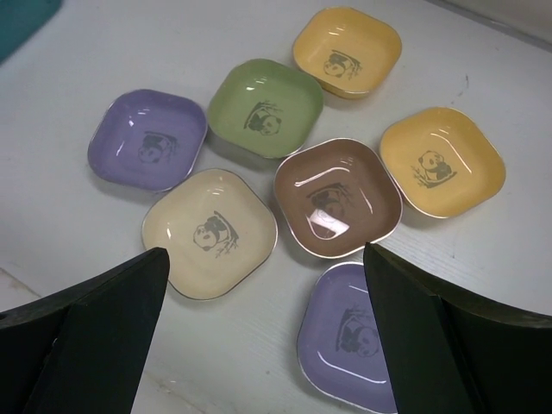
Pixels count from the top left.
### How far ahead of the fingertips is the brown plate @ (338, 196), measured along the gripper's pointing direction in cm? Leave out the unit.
22.0

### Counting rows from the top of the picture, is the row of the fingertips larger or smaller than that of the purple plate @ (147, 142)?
larger

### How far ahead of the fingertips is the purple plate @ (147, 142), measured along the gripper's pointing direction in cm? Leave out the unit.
29.9

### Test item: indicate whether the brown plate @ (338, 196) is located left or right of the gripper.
right

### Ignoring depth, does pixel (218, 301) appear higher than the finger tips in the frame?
no

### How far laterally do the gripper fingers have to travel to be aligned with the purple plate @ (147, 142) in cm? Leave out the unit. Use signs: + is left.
17.7

